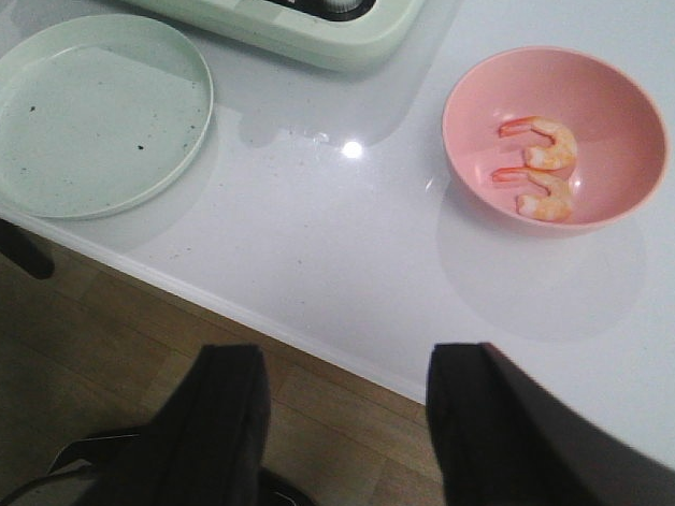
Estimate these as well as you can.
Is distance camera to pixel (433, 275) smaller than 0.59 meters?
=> Yes.
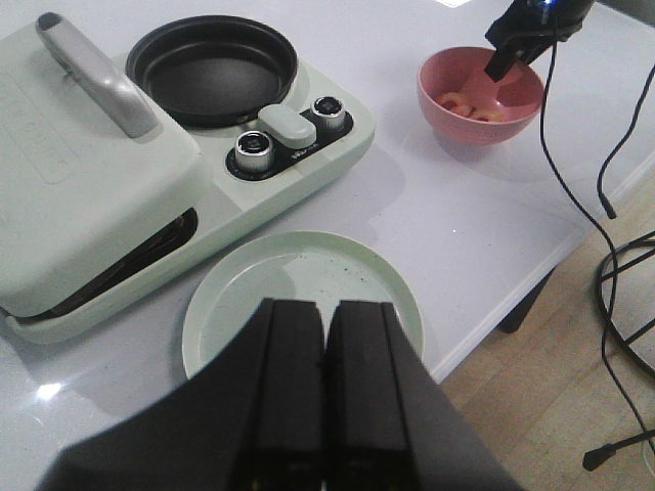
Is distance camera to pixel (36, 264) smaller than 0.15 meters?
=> No.
